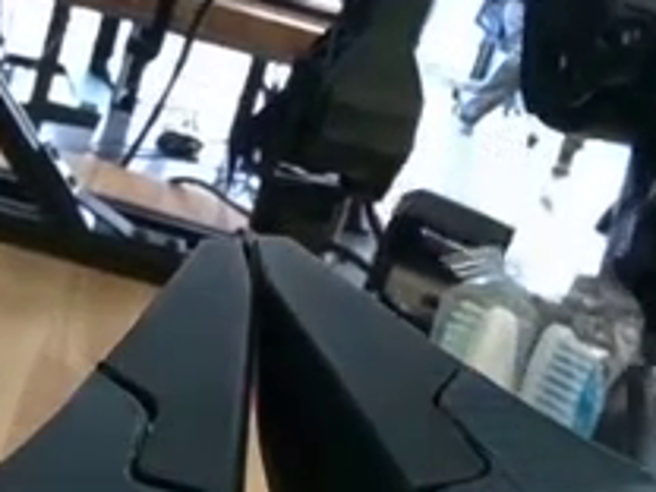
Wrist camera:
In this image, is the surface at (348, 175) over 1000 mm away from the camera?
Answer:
No
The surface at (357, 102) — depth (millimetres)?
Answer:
600 mm
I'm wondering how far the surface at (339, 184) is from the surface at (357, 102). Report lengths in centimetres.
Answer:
5.6 cm
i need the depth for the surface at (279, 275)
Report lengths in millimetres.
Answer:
96 mm
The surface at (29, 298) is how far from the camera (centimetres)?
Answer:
56.3 cm
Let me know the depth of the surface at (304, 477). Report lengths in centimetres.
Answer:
8.9 cm
